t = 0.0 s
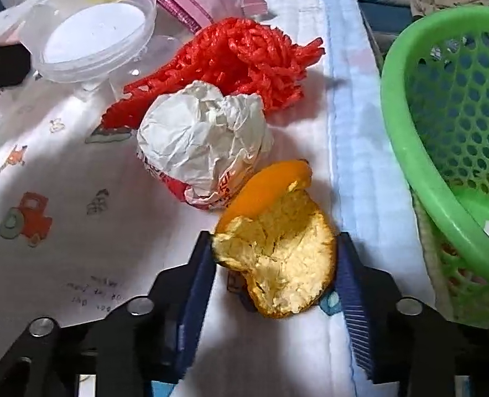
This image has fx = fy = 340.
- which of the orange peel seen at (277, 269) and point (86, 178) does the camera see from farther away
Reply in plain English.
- It would be point (86, 178).
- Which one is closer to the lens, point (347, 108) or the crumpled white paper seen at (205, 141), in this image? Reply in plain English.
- That would be the crumpled white paper seen at (205, 141).
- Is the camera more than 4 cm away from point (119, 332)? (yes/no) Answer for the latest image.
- Yes
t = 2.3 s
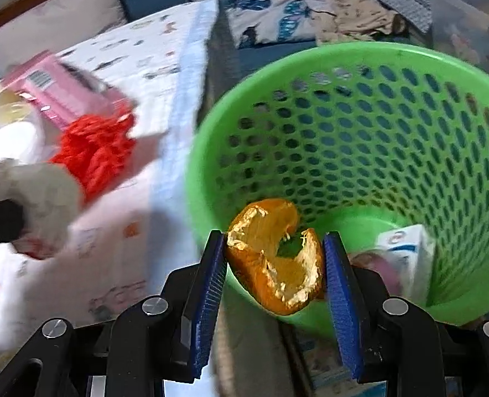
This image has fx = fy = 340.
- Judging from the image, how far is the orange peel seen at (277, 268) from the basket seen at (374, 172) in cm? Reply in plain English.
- It's about 32.6 cm.
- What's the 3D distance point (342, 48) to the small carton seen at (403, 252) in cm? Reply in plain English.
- Close to 22.9 cm.
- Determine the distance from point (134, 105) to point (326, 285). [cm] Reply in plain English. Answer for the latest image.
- The distance is about 30.2 cm.
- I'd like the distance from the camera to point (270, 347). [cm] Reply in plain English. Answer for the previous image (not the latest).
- I'd say 11.6 cm.
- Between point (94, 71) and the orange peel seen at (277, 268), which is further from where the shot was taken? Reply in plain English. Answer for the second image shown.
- Point (94, 71) lies farther out.
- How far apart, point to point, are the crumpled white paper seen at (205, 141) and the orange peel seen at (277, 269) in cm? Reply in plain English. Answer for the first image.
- I get 5.0 cm.
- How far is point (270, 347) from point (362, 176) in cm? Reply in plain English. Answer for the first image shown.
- About 8.5 cm apart.
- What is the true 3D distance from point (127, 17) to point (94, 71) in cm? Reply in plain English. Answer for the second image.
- I get 94.4 cm.
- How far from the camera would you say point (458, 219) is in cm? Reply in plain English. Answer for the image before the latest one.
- I'd estimate 11.7 cm.
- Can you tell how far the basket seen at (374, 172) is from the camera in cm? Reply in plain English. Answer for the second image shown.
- That's 39.5 cm.
